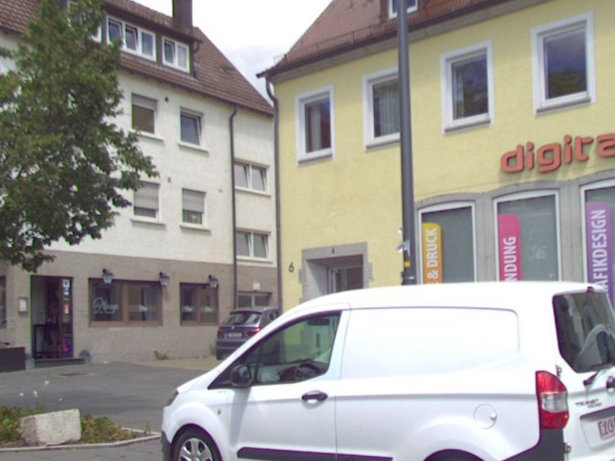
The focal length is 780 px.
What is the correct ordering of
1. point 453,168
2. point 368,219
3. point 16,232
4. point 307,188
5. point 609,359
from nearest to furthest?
point 609,359
point 16,232
point 453,168
point 368,219
point 307,188

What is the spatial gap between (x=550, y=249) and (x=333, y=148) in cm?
581

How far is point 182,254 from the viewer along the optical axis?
25.3m

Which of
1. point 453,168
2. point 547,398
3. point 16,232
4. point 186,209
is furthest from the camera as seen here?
point 186,209

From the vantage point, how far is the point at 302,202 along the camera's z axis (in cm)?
1889

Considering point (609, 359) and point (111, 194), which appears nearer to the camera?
point (609, 359)

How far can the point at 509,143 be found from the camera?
610 inches

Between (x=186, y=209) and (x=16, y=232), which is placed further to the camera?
(x=186, y=209)

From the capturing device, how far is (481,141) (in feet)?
52.1

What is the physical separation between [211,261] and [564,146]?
14366 millimetres

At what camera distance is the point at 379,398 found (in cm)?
525

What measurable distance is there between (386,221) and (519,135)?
135 inches

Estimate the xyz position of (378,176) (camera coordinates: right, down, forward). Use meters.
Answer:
(1.59, -1.15, 17.53)

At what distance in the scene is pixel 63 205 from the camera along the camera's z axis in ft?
34.5

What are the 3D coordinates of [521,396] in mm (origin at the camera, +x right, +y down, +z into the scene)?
(1308, 986, 4657)

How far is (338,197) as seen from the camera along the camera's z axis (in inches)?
717

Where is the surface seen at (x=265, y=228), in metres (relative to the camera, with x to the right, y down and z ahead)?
(-1.52, -0.03, 28.72)

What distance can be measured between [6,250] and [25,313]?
11003 millimetres

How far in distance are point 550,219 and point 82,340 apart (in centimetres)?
1348

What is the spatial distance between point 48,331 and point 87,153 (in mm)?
13322

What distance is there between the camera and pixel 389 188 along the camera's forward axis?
1726 centimetres

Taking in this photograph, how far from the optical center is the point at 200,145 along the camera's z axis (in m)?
26.7

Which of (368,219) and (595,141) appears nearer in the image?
(595,141)
